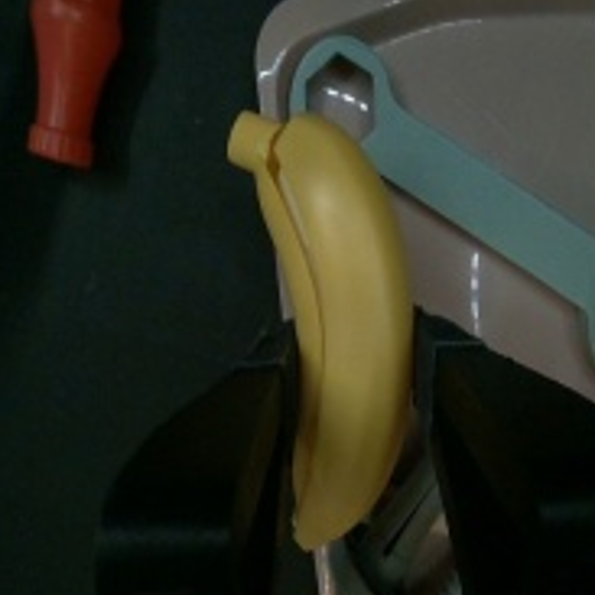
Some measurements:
What's the distance from my viewpoint to point (4, 164) in metres? A rough figure will do.
It's roughly 0.20 m from the lens.
In three-dimensional space, how far apart are point (193, 382) and point (492, 209) in metres? A rough figure will do.
0.13 m
Estimate, in the real 3D scene, the distance from point (4, 164) to point (580, 271). I need it in metres. A rough figure will do.
Roughly 0.22 m in a straight line.
Calculate the distance from point (521, 290) to point (1, 128). I need it in metres. A rough figure will do.
The distance is about 0.21 m.
How far from the camera would you say point (492, 209) is in metres? A rough figure will do.
The camera is 0.19 m from point (492, 209).
